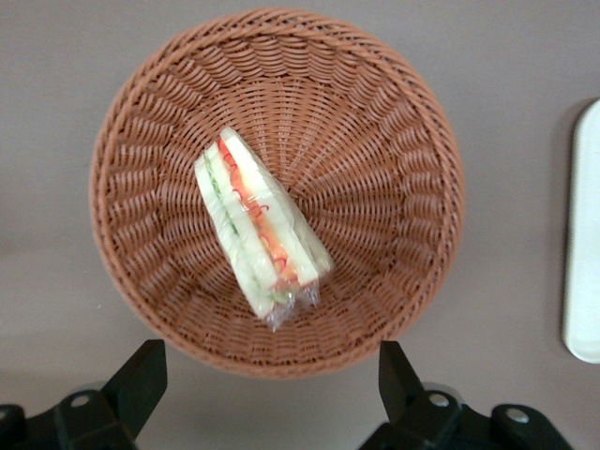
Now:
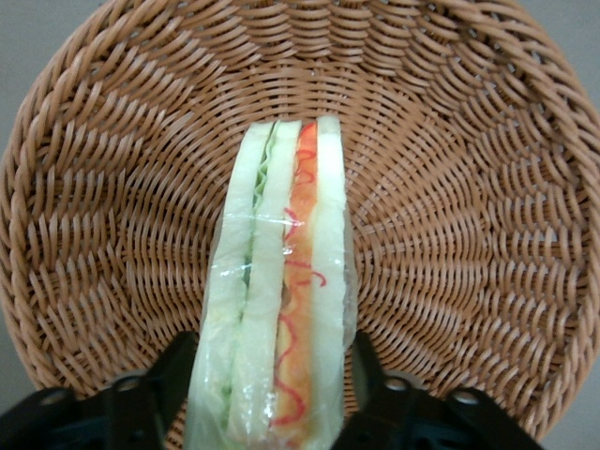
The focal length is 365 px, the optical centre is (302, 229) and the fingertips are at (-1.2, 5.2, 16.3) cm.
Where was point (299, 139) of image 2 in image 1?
[220, 151]
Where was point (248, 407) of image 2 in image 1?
[265, 276]
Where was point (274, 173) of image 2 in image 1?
[218, 177]
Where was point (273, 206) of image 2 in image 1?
[227, 193]
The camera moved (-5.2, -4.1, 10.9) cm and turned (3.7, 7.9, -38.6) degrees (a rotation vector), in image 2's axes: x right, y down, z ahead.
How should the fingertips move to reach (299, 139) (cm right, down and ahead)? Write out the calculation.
Match in image 1: (220, 151)
Lens distortion: small
With the camera's turn undone = (220, 151) rotated by (-3.7, -7.9, 38.6) degrees = (232, 121)
Shift in x = 232 − 299 = -67 px
Pixels from centre = 232 − 302 = -70 px
Depth = (focal length × move right − pixels from centre × move ahead) ÷ shift = (365 × (-5.2) − (-70) × 10.9) ÷ (-67) = (-1898 − (-763)) ÷ (-67) = -1135 ÷ (-67) = 16.9 cm
Right of the camera = (x − centre x) × depth ÷ focal length = (299 − 302) × 16.9 ÷ 365 = -0.1 cm
Down from the camera = (y − centre y) × depth ÷ focal length = (139 − 229) × 16.9 ÷ 365 = -4.2 cm
From the fingertips = (right, down, depth) − fingertips = (-0.1, -4.2, 16.9) − (-1.2, 5.2, 16.3) = (1.1, -9.4, 0.6) cm
Is that point where the fingertips would close? no
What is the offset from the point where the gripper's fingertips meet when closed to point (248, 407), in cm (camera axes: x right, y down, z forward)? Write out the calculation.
Match in image 1: (265, 276)
Lens distortion: small
With the camera's turn undone = (265, 276) rotated by (-3.7, -7.9, 38.6) degrees = (186, 249)
Shift in y = 249 − 407 = -158 px
Pixels from centre = 249 − 229 = 20 px
Depth = (focal length × move down − pixels from centre × move ahead) ÷ shift = (365 × (-4.1) − 20 × 10.9) ÷ (-158) = (-1496.5 − 218) ÷ (-158) = -1714.5 ÷ (-158) = 10.9 cm
Right of the camera = (x − centre x) × depth ÷ focal length = (248 − 302) × 10.9 ÷ 365 = -1.6 cm
Down from the camera = (y − centre y) × depth ÷ focal length = (407 − 229) × 10.9 ÷ 365 = 5.3 cm
From the fingertips = (right, down, depth) − fingertips = (-1.6, 5.3, 10.9) − (-1.2, 5.2, 16.3) = (-0.4, 0.1, -5.4) cm
Is that point where the fingertips would close? no
